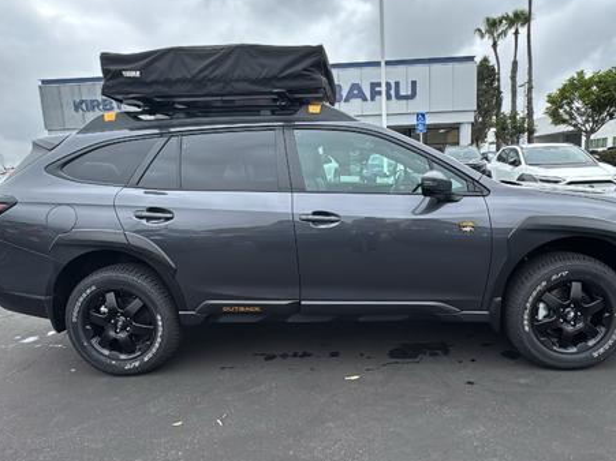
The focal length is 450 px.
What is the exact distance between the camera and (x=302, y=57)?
3197 mm

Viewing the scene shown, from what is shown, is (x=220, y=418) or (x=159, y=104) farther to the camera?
(x=159, y=104)

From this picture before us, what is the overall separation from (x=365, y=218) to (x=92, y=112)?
2725cm

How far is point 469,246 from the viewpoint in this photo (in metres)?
2.83

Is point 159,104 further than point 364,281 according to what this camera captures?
Yes

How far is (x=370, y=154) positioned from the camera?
3.02 metres

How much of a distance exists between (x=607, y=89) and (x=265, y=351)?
27587 mm

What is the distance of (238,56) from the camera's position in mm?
3185

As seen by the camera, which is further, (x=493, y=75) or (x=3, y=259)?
(x=493, y=75)

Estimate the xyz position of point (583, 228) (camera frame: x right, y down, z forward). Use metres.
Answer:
(1.77, -0.01, 2.77)

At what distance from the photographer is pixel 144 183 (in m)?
3.14

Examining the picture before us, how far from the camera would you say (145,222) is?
303cm

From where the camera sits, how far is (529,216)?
2.80 meters

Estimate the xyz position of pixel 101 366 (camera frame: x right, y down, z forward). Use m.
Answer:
(-1.41, 0.93, 3.24)

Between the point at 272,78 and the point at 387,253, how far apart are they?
144 cm

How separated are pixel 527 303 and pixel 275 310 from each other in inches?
65.8

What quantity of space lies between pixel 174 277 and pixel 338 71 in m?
22.8

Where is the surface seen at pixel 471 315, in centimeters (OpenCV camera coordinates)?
(110, 57, 296)

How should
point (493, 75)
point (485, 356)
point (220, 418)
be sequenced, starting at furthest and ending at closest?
1. point (493, 75)
2. point (485, 356)
3. point (220, 418)

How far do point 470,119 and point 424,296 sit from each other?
75.3ft

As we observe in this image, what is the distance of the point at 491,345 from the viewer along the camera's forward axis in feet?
11.0

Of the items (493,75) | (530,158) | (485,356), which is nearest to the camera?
(485,356)

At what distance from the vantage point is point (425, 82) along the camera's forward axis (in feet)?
76.3
